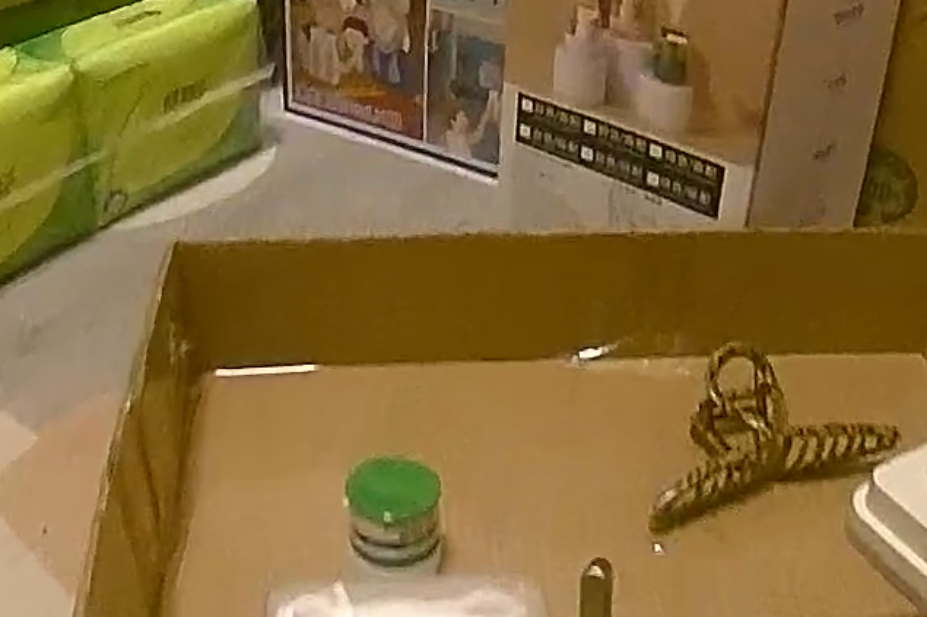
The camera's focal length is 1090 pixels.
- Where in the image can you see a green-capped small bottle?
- (x=393, y=514)
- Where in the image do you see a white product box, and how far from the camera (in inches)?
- (x=702, y=56), 16.0 inches
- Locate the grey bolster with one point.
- No grey bolster in view, so I can't say.
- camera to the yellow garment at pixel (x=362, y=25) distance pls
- The camera can't see the yellow garment from here.
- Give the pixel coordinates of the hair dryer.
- I can't see the hair dryer here.
